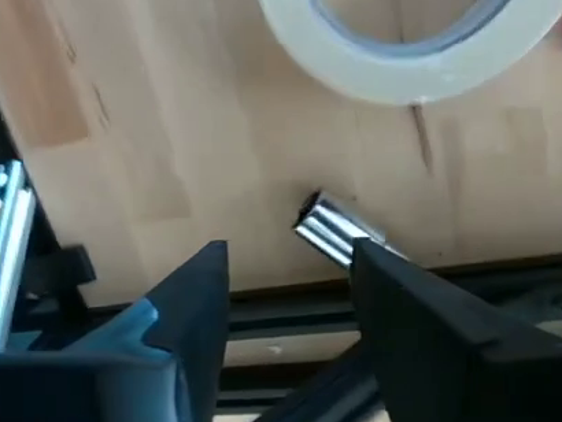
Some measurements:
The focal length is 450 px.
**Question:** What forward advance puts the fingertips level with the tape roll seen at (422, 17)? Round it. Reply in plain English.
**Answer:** The axial distance from the jaws to the tape roll seen at (422, 17) is 11 cm.

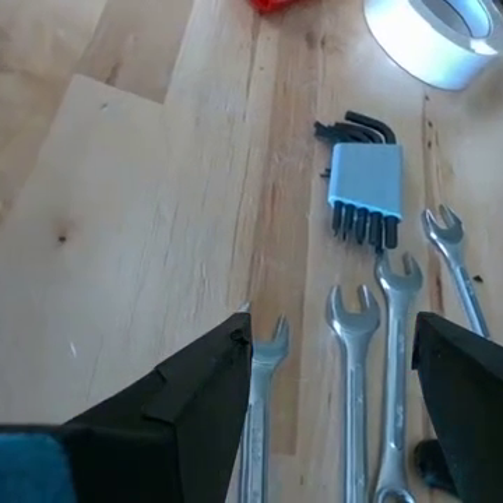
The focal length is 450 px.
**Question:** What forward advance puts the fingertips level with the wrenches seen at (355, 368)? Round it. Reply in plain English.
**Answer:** The axial distance from the jaws to the wrenches seen at (355, 368) is 9 cm.

